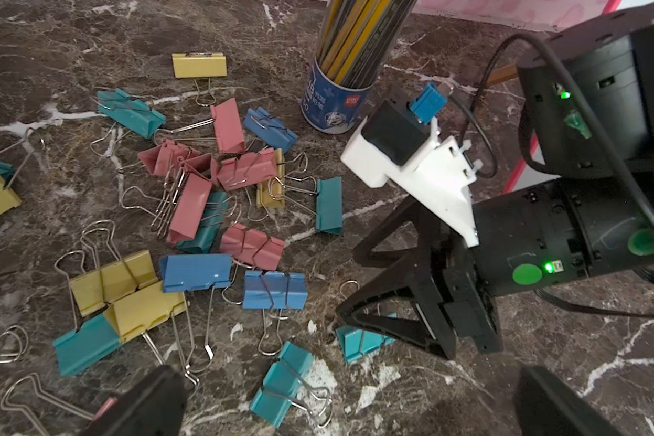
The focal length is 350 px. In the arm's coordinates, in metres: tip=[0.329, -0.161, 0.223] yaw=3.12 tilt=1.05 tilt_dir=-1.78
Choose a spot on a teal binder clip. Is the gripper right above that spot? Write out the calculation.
Teal binder clip: pixel (275, 397)
Going straight down, the gripper lands at: (267, 403)
Gap right in the picture ≈ 0.005 m
Gap up in the picture ≈ 0.003 m
Picture right, in the arm's axes = (cos(yaw), sin(yaw)) = (cos(3.12), sin(3.12)) = (-1.000, 0.022)
Picture up, in the arm's axes = (-sin(yaw), cos(yaw)) = (-0.022, -1.000)
Move = gap right · picture right + gap up · picture up = 0.005 · (-1.000, 0.022) + 0.003 · (-0.022, -1.000) = (-0.005, -0.003) m
Target = tip + move = (0.329, -0.161) + (-0.005, -0.003) = (0.324, -0.164) m
Length of the move = √((-0.005)² + (-0.003)²) = 0.006 m
Lined up (within 0.02 m)? 0.006 < 0.02, so yes
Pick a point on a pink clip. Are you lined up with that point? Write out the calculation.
Pink clip: pixel (230, 137)
Going straight down, the gripper lands at: (267, 403)
Gap right in the picture ≈ -0.061 m
Gap up in the picture ≈ 0.205 m
Picture right, in the arm's axes = (cos(yaw), sin(yaw)) = (cos(3.12), sin(3.12)) = (-1.000, 0.022)
Picture up, in the arm's axes = (-sin(yaw), cos(yaw)) = (-0.022, -1.000)
Move = gap right · picture right + gap up · picture up = -0.061 · (-1.000, 0.022) + 0.205 · (-0.022, -1.000) = (0.056, -0.206) m
Target = tip + move = (0.329, -0.161) + (0.056, -0.206) = (0.385, -0.367) m
Length of the move = √(0.056² + (-0.206)²) = 0.213 m
Lined up (within 0.02 m)? 0.213 ≥ 0.02, so no
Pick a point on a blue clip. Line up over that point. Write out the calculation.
Blue clip: pixel (261, 124)
Going straight down, the gripper lands at: (267, 403)
Gap right in the picture ≈ -0.034 m
Gap up in the picture ≈ 0.226 m
Picture right, in the arm's axes = (cos(yaw), sin(yaw)) = (cos(3.12), sin(3.12)) = (-1.000, 0.022)
Picture up, in the arm's axes = (-sin(yaw), cos(yaw)) = (-0.022, -1.000)
Move = gap right · picture right + gap up · picture up = -0.034 · (-1.000, 0.022) + 0.226 · (-0.022, -1.000) = (0.029, -0.227) m
Target = tip + move = (0.329, -0.161) + (0.029, -0.227) = (0.358, -0.388) m
Length of the move = √(0.029² + (-0.227)²) = 0.229 m
Lined up already (within 0.02 m)? 0.229 ≥ 0.02, so no
